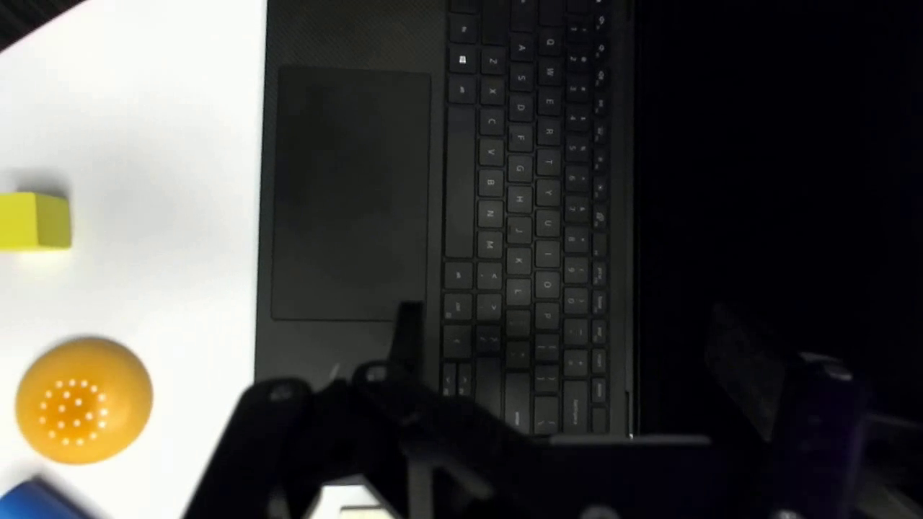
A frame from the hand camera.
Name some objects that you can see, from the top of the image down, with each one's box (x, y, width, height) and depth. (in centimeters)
black laptop: [256, 0, 379, 437], 31.7 cm
yellow block: [0, 192, 71, 60], 28.0 cm
orange dome object: [16, 339, 137, 125], 28.8 cm

